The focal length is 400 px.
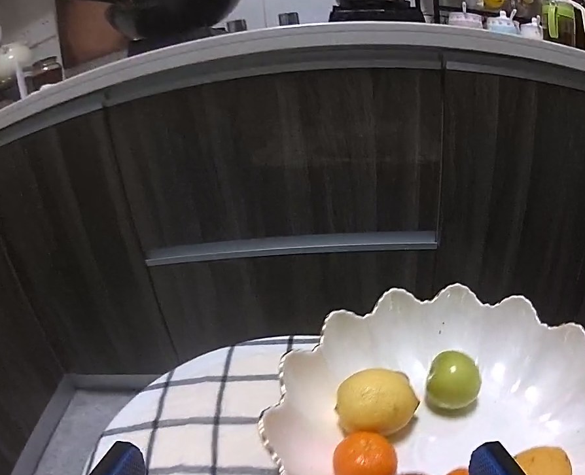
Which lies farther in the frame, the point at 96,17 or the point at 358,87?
the point at 96,17

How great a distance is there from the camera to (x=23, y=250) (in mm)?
808

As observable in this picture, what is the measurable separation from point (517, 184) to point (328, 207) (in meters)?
0.363

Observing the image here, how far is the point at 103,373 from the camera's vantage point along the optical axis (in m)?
0.973

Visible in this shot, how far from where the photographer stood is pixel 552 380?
0.282m

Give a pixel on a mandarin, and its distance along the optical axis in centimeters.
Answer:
[364,463], 23.2 centimeters

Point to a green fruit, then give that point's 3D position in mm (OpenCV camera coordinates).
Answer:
(453, 379), at (128, 108, 286)

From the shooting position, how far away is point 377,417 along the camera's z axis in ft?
0.851

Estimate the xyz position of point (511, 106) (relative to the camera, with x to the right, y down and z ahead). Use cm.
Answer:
(37.6, -25.4, 61.6)

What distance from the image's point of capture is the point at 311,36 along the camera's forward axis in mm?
588

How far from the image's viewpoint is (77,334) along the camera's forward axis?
0.914m

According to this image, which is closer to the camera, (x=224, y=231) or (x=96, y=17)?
(x=224, y=231)

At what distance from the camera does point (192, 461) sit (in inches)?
11.35

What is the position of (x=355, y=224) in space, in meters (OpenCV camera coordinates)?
(0.117, -0.027, 0.747)

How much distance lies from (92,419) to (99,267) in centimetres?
45.2

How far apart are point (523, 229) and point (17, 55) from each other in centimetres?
151.4

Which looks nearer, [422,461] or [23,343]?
[422,461]

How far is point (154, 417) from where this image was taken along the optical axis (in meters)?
0.336

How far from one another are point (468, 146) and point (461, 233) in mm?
173

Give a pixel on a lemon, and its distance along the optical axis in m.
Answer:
(375, 401), 0.264 m
